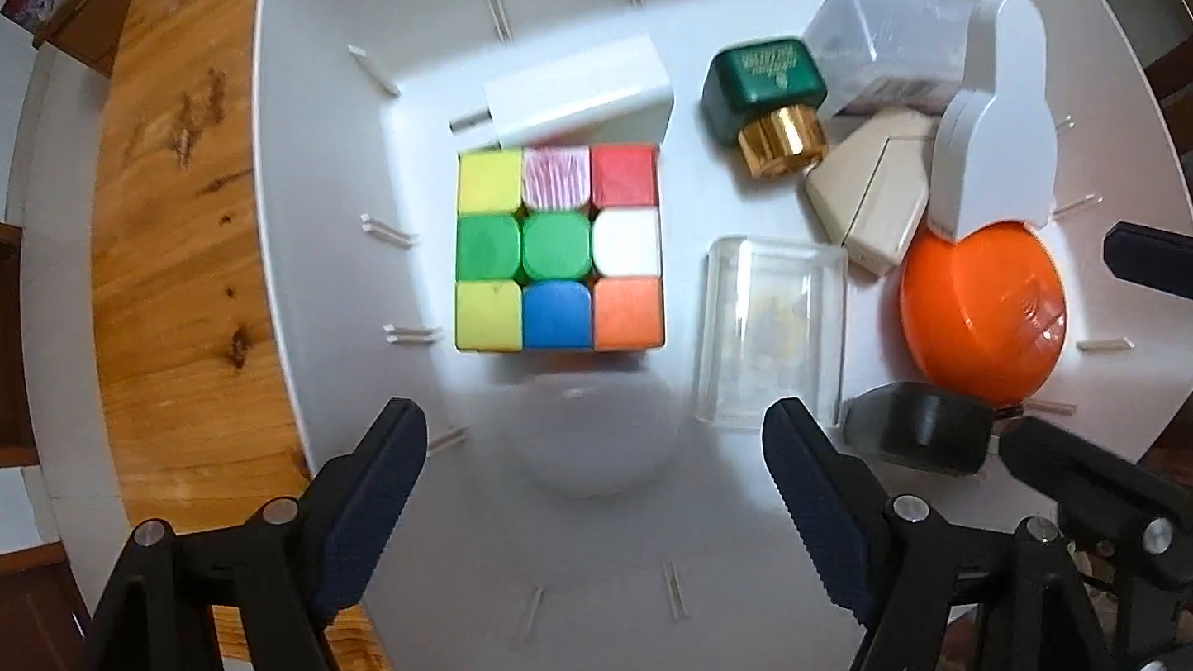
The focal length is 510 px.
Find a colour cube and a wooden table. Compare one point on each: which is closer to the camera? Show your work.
Colour cube: pixel (558, 260), depth: about 12.7 cm
Wooden table: pixel (174, 149), depth: about 20.3 cm
Depths: 12.7 < 20.3
Answer: colour cube
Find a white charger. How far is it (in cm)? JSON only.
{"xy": [579, 95], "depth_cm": 14.3}
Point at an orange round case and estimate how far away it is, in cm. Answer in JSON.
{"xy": [984, 314], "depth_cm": 12.8}
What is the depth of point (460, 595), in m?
0.127
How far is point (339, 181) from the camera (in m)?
0.142
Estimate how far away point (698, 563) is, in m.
0.161
